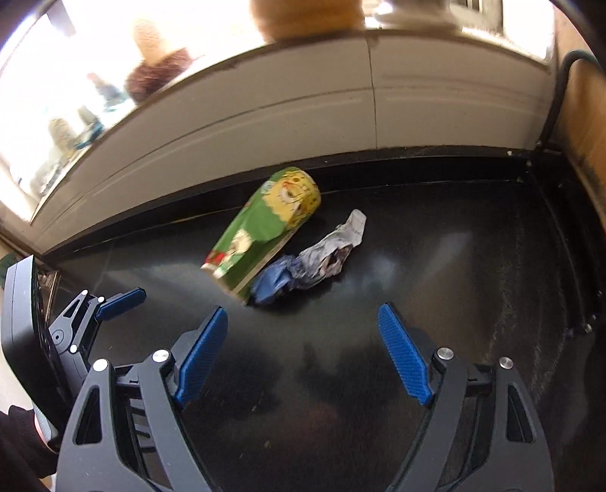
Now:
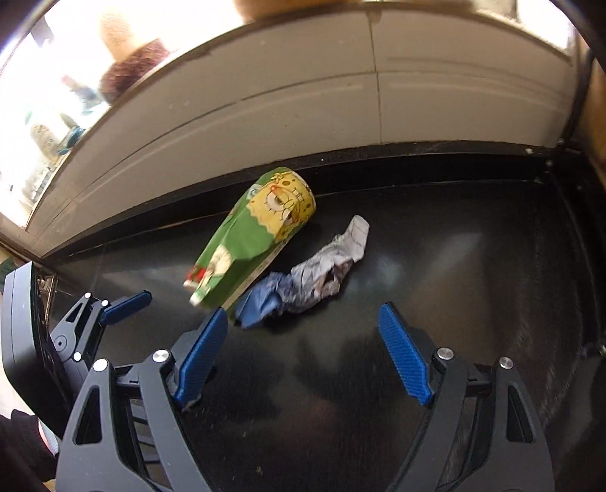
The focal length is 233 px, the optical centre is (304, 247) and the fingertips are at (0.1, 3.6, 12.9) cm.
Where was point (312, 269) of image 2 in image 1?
[318, 252]
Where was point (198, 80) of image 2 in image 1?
[222, 89]
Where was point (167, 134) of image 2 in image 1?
[186, 135]
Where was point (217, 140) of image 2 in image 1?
[233, 142]
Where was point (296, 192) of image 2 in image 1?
[305, 187]
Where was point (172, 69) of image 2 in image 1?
[201, 77]
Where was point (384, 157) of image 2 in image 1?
[379, 159]
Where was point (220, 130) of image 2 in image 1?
[236, 134]
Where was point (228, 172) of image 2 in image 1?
[241, 171]
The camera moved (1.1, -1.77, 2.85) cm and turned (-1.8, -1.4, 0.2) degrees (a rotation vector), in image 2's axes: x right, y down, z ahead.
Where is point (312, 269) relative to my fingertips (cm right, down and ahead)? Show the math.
In image 1: (318, 252)
Lens distortion: small
Corrected for the turn = (318, 252) rotated by (1.8, 1.4, -0.2) degrees = (324, 245)
Disparity in y = 245 - 269 = -24 px
Pixels from centre = 245 - 247 = -2 px
Depth = (focal length * move down - pixels from centre * move ahead) / disparity = (233 * (-1.77) - (-2) * 2.85) / (-24) = (-412.41 - (-5.7)) / (-24) = -406.71 / (-24) = 16.9 cm
Right of the camera = (x - centre x) * depth / focal length = (312 - 304) * 16.9 / 233 = 0.6 cm
Down from the camera = (y - centre y) * depth / focal length = (269 - 247) * 16.9 / 233 = 1.6 cm
From the fingertips = (right, down, depth) - fingertips = (0.6, 1.6, 16.9) - (0.1, 3.6, 12.9) = (0.5, -2.0, 4.0) cm
Between the fingers? no
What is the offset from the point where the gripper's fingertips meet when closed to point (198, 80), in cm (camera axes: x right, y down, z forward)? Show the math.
In image 1: (222, 89)
Lens distortion: too large to triangulate
Depth: about 12.9 cm
Right of the camera: about -8.1 cm
Down from the camera: about -12.7 cm
From the fingertips = (right, down, depth) - fingertips = (-8.1, -12.7, 12.9) - (0.1, 3.6, 12.9) = (-8.2, -16.3, 0.0) cm
Between the fingers? no
